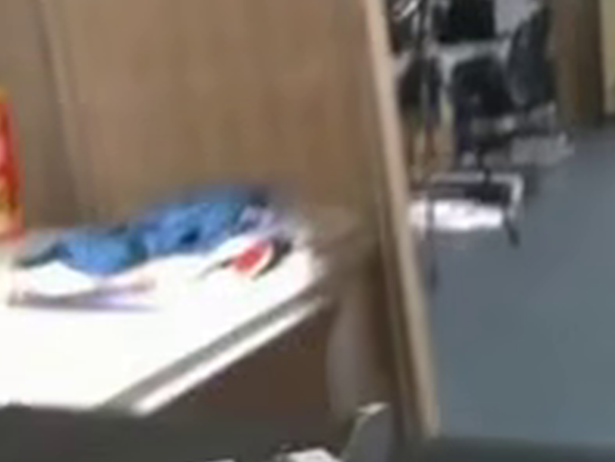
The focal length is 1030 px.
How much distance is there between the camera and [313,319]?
1369 millimetres

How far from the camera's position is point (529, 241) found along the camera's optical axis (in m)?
4.479

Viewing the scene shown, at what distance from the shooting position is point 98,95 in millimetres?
1681

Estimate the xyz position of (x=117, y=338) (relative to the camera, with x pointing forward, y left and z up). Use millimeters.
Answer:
(1047, 173, -101)

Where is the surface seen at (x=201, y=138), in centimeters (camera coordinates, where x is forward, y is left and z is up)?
(165.8, 15.4, 14.3)

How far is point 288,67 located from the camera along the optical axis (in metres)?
1.594

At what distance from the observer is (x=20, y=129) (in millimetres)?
1747

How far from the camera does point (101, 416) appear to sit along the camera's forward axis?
0.805 meters

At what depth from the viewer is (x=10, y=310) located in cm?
117.5

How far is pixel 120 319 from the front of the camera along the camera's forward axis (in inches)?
42.72

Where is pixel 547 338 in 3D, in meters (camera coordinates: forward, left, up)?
(3.235, -0.768, -0.346)

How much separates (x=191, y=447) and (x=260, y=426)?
0.158 ft

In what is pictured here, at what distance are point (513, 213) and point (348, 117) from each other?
3451 mm

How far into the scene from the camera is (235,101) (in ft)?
5.347

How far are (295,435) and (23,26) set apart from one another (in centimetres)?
114.4
